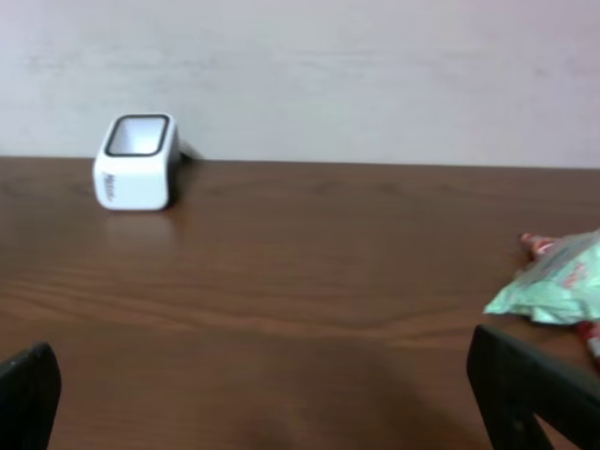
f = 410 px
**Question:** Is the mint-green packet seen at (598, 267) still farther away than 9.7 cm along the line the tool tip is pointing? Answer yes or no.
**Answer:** Yes

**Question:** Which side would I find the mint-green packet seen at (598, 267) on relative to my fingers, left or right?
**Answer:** Right, I think.

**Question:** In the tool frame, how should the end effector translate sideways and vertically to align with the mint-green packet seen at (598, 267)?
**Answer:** Go 26.2 cm to the right and 8.8 cm down.

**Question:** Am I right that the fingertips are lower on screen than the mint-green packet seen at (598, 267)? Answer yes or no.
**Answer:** Yes.

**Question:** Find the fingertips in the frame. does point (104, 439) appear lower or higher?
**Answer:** In the frame, point (104, 439) appears lower than the fingertips.

